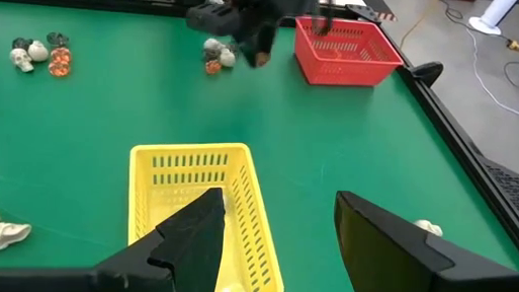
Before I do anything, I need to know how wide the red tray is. 0.171 meters
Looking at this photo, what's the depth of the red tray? 0.612 meters
